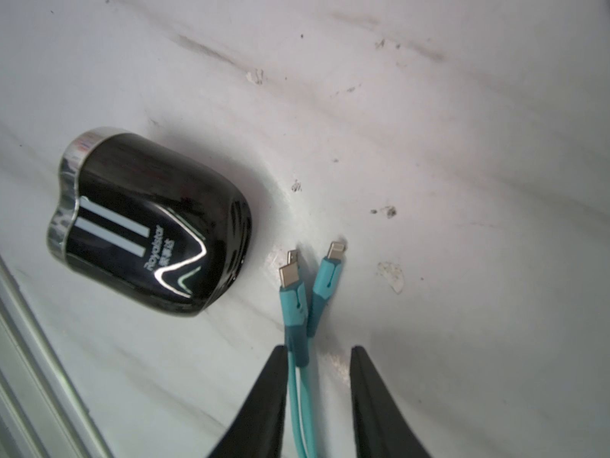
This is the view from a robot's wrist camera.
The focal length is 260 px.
Which direction, left or right, aligns the end effector with the black electric shaver located at (150, 224)?

Hmm, left.

How far is the black electric shaver located at (150, 224) in front of your fingers, counting only the gripper's forward direction (cm)?

1.2 centimeters along the approach axis.

Before grasping, in my camera's picture, do I need to go up or down to point straight at the black electric shaver located at (150, 224)?

Up, in the camera frame.

